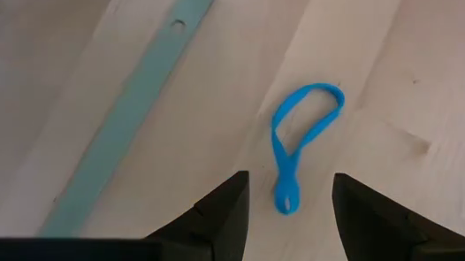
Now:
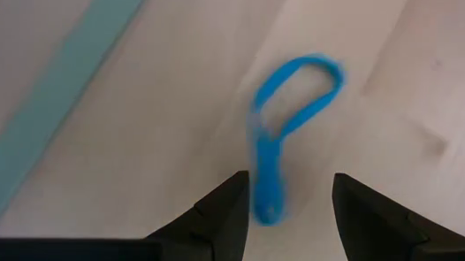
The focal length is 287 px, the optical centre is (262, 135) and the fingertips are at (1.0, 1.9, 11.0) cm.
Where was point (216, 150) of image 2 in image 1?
[244, 160]
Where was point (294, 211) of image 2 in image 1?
[307, 203]
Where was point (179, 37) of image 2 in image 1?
[213, 74]
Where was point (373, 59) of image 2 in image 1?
[364, 81]
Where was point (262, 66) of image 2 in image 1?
[277, 92]
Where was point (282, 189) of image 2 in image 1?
[297, 185]
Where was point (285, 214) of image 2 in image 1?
[299, 206]
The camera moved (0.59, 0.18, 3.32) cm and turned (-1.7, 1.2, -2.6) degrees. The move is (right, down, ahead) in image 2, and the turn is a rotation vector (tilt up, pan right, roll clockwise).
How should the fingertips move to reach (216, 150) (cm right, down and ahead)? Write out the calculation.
Match in image 1: (244, 160)
Lens distortion: small
With the camera's turn undone = (244, 160) rotated by (1.7, -1.2, 2.6) degrees = (237, 150)
Shift in x = 237 − 216 = 21 px
Pixels from centre = 237 − 262 = -25 px
Depth = (focal length × move right − pixels from centre × move ahead) / shift = (287 × 0.59 − (-25) × 3.32) / 21 = (169.33 − (-83)) / 21 = 252.33 / 21 = 12.0 cm
Right of the camera = (x − centre x) × depth / focal length = (216 − 262) × 12.0 / 287 = -1.9 cm
Down from the camera = (y − centre y) × depth / focal length = (150 − 135) × 12.0 / 287 = 0.6 cm
Offset = (right, down, depth) − fingertips = (-1.9, 0.6, 12.0) − (1.0, 1.9, 11.0) = (-2.9, -1.3, 1.0) cm
Between the fingers? maybe
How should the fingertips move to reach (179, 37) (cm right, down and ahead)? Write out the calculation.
Match in image 1: (213, 74)
Lens distortion: small
With the camera's turn undone = (213, 74) rotated by (1.7, -1.2, 2.6) degrees = (209, 62)
Shift in x = 209 − 179 = 30 px
Pixels from centre = 209 − 262 = -53 px
Depth = (focal length × move right − pixels from centre × move ahead) / shift = (287 × 0.59 − (-53) × 3.32) / 30 = (169.33 − (-175.96)) / 30 = 345.29 / 30 = 11.5 cm
Right of the camera = (x − centre x) × depth / focal length = (179 − 262) × 11.5 / 287 = -3.3 cm
Down from the camera = (y − centre y) × depth / focal length = (37 − 135) × 11.5 / 287 = -3.9 cm
Offset = (right, down, depth) − fingertips = (-3.3, -3.9, 11.5) − (1.0, 1.9, 11.0) = (-4.3, -5.8, 0.5) cm
Between the fingers? no
